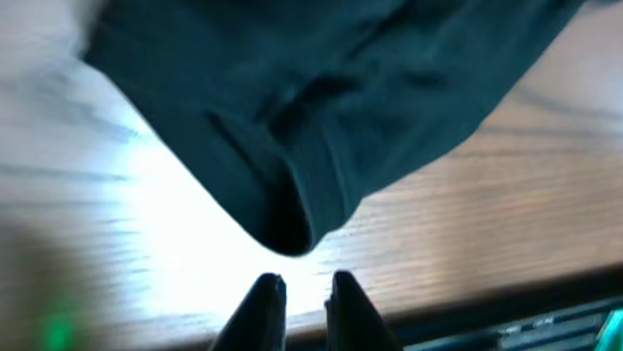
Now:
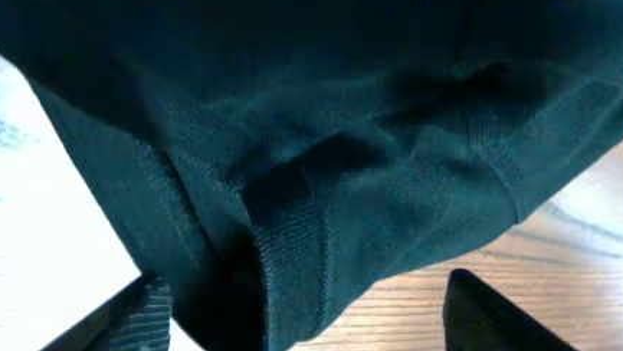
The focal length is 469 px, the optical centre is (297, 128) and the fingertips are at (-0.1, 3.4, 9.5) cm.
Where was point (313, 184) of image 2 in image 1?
[309, 111]
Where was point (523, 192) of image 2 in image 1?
[477, 88]
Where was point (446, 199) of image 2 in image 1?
[419, 105]
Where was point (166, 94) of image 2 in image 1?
[208, 75]
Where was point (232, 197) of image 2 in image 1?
[266, 133]
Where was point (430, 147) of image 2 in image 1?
[391, 68]
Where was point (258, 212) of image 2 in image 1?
[281, 136]
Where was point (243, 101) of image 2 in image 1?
[251, 66]
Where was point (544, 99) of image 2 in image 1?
[448, 15]
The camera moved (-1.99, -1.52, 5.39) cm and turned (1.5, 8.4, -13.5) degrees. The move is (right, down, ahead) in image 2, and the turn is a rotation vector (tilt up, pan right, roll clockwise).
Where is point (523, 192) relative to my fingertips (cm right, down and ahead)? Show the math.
Same point in image 1: (477, 88)
Lens distortion: small
Without the rotation = (477, 88) rotated by (-1.5, -8.4, 13.5) degrees = (405, 135)
Disparity in x = 405 - 523 = -118 px
Pixels from centre = 405 - 297 = 108 px
Depth = (focal length * move right - pixels from centre * move ahead) / disparity = (469 * (-1.99) - 108 * 5.39) / (-118) = (-933.31 - 582.12) / (-118) = -1515.43 / (-118) = 12.8 cm
Right of the camera = (x - centre x) * depth / focal length = (523 - 297) * 12.8 / 469 = 6.2 cm
Down from the camera = (y - centre y) * depth / focal length = (192 - 128) * 12.8 / 469 = 1.7 cm
Offset = (right, down, depth) - fingertips = (6.2, 1.7, 12.8) - (-0.1, 3.4, 9.5) = (6.3, -1.7, 3.3) cm
Would the fingertips close on that exact spot? no
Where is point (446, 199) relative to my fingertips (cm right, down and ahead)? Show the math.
Same point in image 1: (419, 105)
Lens distortion: small
Without the rotation = (419, 105) rotated by (-1.5, -8.4, 13.5) degrees = (349, 138)
Disparity in x = 349 - 446 = -97 px
Pixels from centre = 349 - 297 = 52 px
Depth = (focal length * move right - pixels from centre * move ahead) / disparity = (469 * (-1.99) - 52 * 5.39) / (-97) = (-933.31 - 280.28) / (-97) = -1213.59 / (-97) = 12.5 cm
Right of the camera = (x - centre x) * depth / focal length = (446 - 297) * 12.5 / 469 = 4.0 cm
Down from the camera = (y - centre y) * depth / focal length = (199 - 128) * 12.5 / 469 = 1.9 cm
Offset = (right, down, depth) - fingertips = (4.0, 1.9, 12.5) - (-0.1, 3.4, 9.5) = (4.1, -1.5, 3.0) cm
Would the fingertips close on that exact spot? no
